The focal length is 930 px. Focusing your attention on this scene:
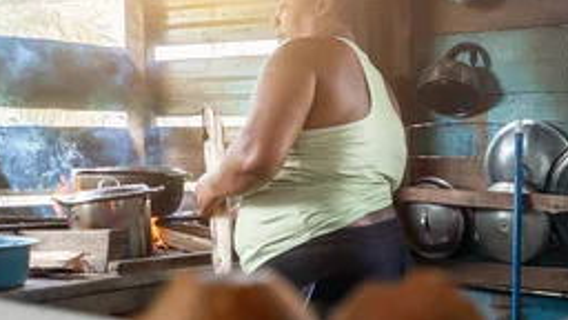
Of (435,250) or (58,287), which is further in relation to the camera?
(435,250)

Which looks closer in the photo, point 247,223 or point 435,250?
point 247,223

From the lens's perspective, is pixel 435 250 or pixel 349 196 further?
pixel 435 250

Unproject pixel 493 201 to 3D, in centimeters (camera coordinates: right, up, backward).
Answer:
(106, -21, -470)

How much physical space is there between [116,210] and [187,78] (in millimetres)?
2464

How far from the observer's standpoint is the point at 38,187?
5233 millimetres

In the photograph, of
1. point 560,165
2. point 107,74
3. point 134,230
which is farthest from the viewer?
point 107,74

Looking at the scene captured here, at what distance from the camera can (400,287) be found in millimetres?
599

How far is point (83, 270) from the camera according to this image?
3248 millimetres

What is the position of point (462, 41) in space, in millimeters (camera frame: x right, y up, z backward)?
(991, 658, -5155)

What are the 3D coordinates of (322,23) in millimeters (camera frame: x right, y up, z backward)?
(122, 428, -2917)

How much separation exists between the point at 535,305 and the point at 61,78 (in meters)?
2.89

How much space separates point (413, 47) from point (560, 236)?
1.36 meters

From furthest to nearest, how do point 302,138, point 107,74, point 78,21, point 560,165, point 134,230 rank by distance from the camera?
point 78,21 → point 107,74 → point 560,165 → point 134,230 → point 302,138

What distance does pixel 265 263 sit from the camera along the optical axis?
2726 millimetres

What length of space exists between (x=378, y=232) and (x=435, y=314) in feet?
7.17

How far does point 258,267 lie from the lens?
2.75m

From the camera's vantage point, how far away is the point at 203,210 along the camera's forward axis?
2904mm

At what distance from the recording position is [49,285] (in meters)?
2.96

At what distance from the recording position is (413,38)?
5293 millimetres

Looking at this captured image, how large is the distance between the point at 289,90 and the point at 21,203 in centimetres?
300

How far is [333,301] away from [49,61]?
3.09m

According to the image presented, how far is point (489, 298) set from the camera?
16.0 feet
